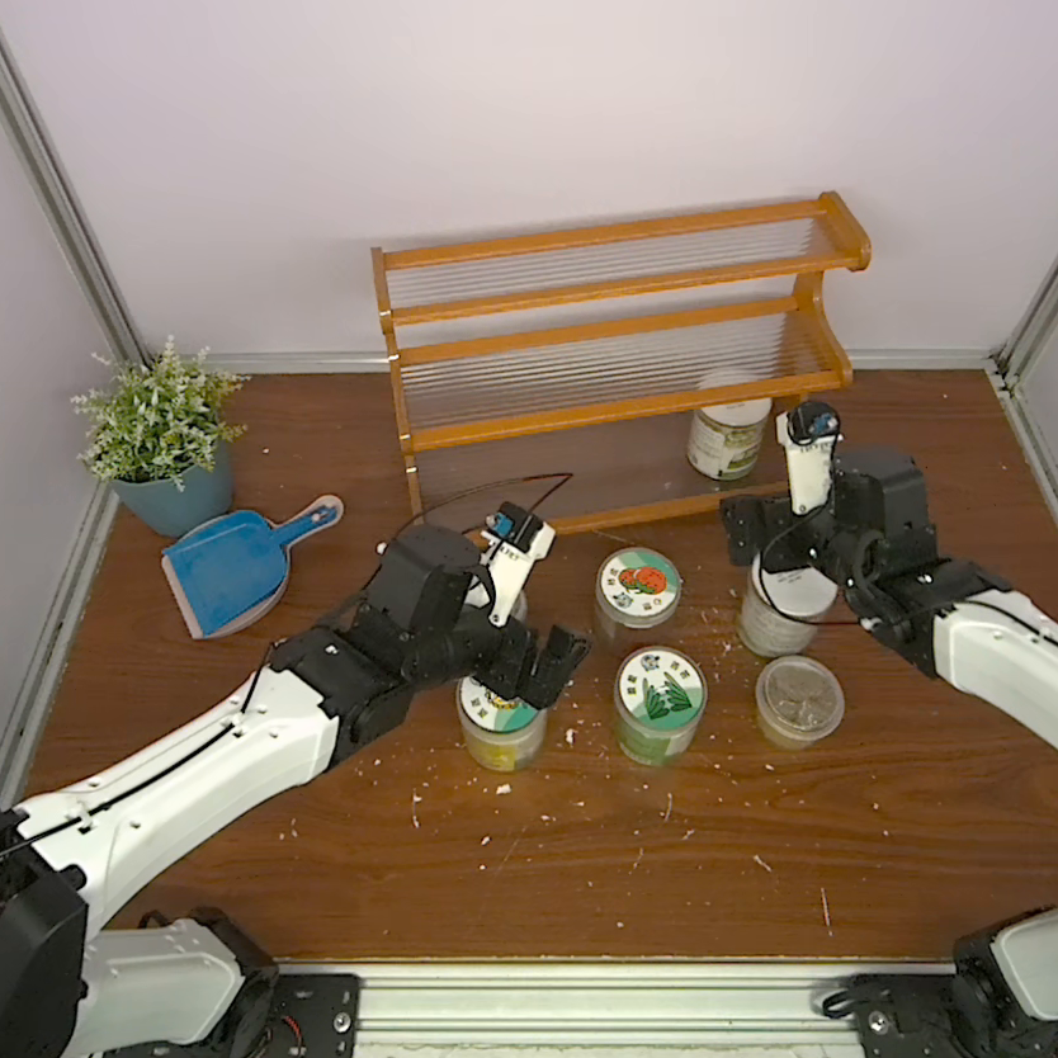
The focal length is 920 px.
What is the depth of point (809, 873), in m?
0.827
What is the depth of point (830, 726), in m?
0.853
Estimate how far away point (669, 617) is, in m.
0.902
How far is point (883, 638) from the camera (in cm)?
64.9
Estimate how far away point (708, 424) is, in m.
1.034
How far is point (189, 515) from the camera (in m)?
1.047
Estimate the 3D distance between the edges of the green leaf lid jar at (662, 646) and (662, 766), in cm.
11.2
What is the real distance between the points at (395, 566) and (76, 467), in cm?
51.0
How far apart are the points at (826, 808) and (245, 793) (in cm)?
57.1
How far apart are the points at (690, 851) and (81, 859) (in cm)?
56.6
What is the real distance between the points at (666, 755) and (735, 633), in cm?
16.9
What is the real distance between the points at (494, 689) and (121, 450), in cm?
48.5
